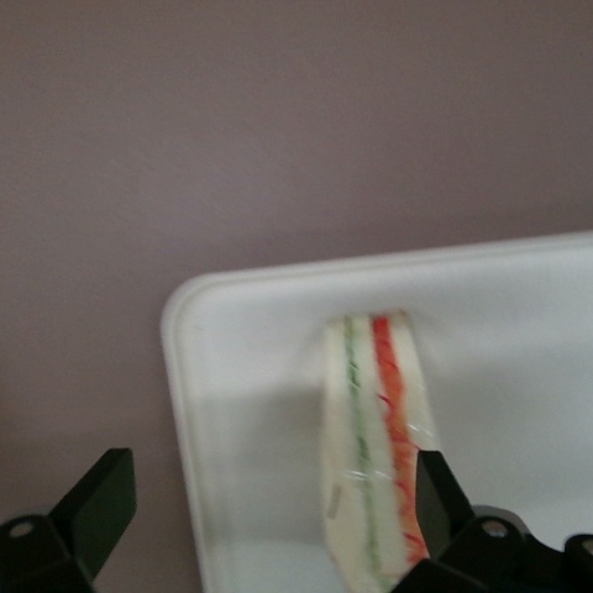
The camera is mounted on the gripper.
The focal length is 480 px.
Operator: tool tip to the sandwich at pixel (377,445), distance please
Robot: 3.3 in.
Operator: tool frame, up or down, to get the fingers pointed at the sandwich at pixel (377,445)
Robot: Down.
